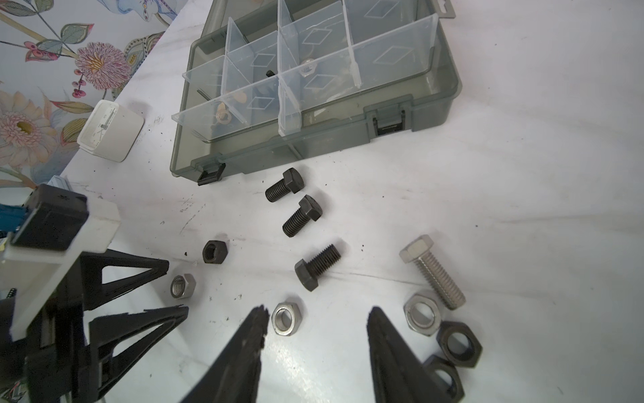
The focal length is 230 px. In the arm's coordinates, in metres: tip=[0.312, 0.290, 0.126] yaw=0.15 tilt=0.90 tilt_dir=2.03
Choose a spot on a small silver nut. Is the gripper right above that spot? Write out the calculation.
Small silver nut: pixel (287, 309)
Going straight down, the gripper lands at: (357, 301)
Offset right in the picture ≈ -0.062 m
Offset up in the picture ≈ -0.007 m
Picture right, in the arm's axes = (cos(yaw), sin(yaw)) = (cos(0.15), sin(0.15)) = (0.989, 0.149)
Picture up, in the arm's axes = (-sin(yaw), cos(yaw)) = (-0.149, 0.989)
Move = offset right × picture right + offset up × picture up = -0.062 × (0.989, 0.149) + (-0.007) × (-0.149, 0.989) = (-0.060, -0.016) m
Target = tip + move = (0.312, 0.290) + (-0.060, -0.016) = (0.252, 0.274) m
Length of the move = √((-0.060)² + (-0.016)²) = 0.062 m
Lined up (within 0.02 m)? 0.062 ≥ 0.02, so no
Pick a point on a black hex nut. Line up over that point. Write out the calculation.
Black hex nut: pixel (215, 249)
Going straight down, the gripper lands at: (357, 301)
Offset right in the picture ≈ -0.158 m
Offset up in the picture ≈ 0.048 m
Picture right, in the arm's axes = (cos(yaw), sin(yaw)) = (cos(0.15), sin(0.15)) = (0.989, 0.149)
Picture up, in the arm's axes = (-sin(yaw), cos(yaw)) = (-0.149, 0.989)
Move = offset right × picture right + offset up × picture up = -0.158 × (0.989, 0.149) + 0.048 × (-0.149, 0.989) = (-0.163, 0.024) m
Target = tip + move = (0.312, 0.290) + (-0.163, 0.024) = (0.149, 0.314) m
Length of the move = √((-0.163)² + 0.024²) = 0.165 m
Lined up before moving (within 0.02 m)? 0.165 ≥ 0.02, so no
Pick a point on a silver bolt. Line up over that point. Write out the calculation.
Silver bolt: pixel (417, 254)
Going straight down, the gripper lands at: (357, 301)
Offset right in the picture ≈ 0.050 m
Offset up in the picture ≈ 0.032 m
Picture right, in the arm's axes = (cos(yaw), sin(yaw)) = (cos(0.15), sin(0.15)) = (0.989, 0.149)
Picture up, in the arm's axes = (-sin(yaw), cos(yaw)) = (-0.149, 0.989)
Move = offset right × picture right + offset up × picture up = 0.050 × (0.989, 0.149) + 0.032 × (-0.149, 0.989) = (0.045, 0.039) m
Target = tip + move = (0.312, 0.290) + (0.045, 0.039) = (0.357, 0.329) m
Length of the move = √(0.045² + 0.039²) = 0.060 m
Lined up before moving (within 0.02 m)? 0.060 ≥ 0.02, so no
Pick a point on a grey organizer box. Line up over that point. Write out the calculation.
Grey organizer box: pixel (258, 123)
Going straight down, the gripper lands at: (357, 301)
Offset right in the picture ≈ -0.110 m
Offset up in the picture ≈ 0.193 m
Picture right, in the arm's axes = (cos(yaw), sin(yaw)) = (cos(0.15), sin(0.15)) = (0.989, 0.149)
Picture up, in the arm's axes = (-sin(yaw), cos(yaw)) = (-0.149, 0.989)
Move = offset right × picture right + offset up × picture up = -0.110 × (0.989, 0.149) + 0.193 × (-0.149, 0.989) = (-0.138, 0.174) m
Target = tip + move = (0.312, 0.290) + (-0.138, 0.174) = (0.174, 0.464) m
Length of the move = √((-0.138)² + 0.174²) = 0.222 m
Lined up before moving (within 0.02 m)? 0.222 ≥ 0.02, so no
